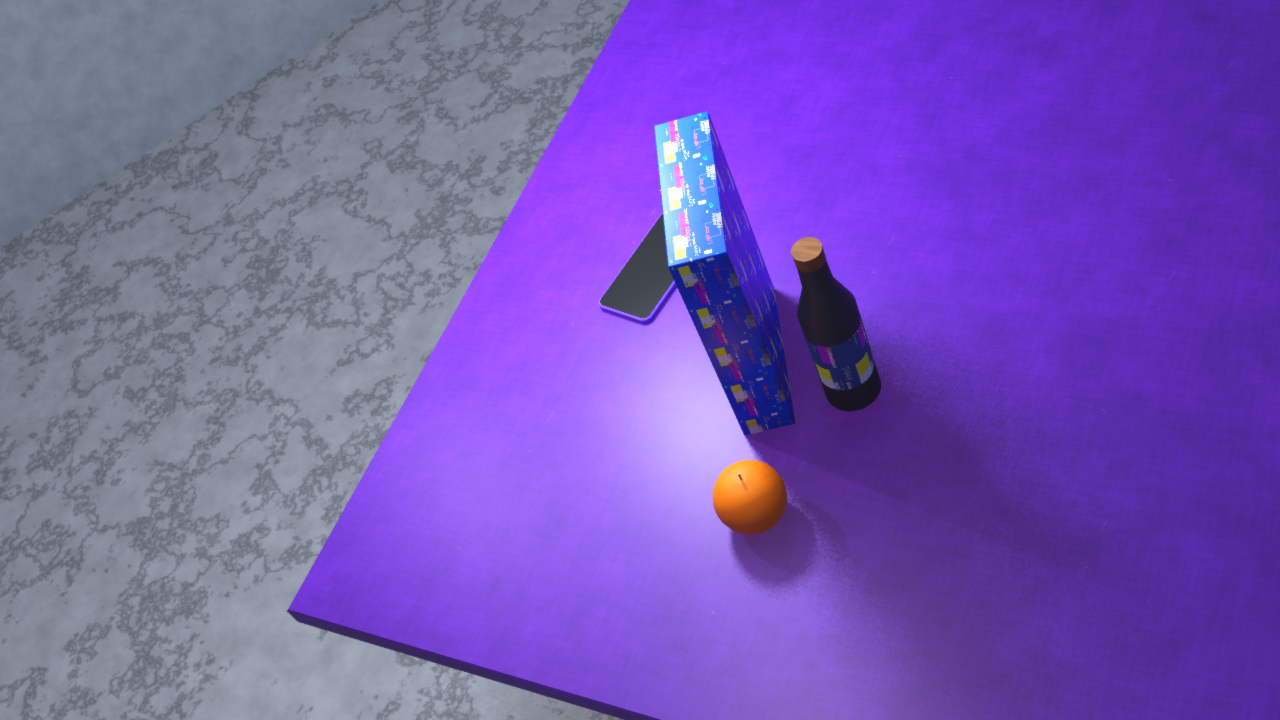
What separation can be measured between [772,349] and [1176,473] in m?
0.41

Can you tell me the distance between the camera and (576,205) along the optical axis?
6.132ft

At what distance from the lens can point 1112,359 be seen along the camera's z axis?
1496 mm

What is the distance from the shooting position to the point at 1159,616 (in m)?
1.32

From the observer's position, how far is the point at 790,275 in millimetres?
1692

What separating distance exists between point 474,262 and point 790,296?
5.339 ft

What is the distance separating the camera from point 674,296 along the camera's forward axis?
5.667 feet

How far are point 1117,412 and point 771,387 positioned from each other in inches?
13.47

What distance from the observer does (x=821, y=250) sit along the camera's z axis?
139.2 centimetres

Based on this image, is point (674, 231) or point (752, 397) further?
point (752, 397)

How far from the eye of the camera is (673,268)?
1365 millimetres

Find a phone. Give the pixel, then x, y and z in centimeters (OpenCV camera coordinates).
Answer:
(642,280), at (0.3, -9.4, 174.7)

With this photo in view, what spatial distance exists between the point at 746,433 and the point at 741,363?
121 millimetres

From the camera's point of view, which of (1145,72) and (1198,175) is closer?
(1198,175)

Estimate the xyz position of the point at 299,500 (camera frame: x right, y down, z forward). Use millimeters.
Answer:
(-681, 281, 2953)

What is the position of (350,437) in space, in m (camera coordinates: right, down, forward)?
(-0.590, 0.158, 3.012)

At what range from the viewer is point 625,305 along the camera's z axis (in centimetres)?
173.1

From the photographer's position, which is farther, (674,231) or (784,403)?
(784,403)

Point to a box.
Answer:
(722,273)
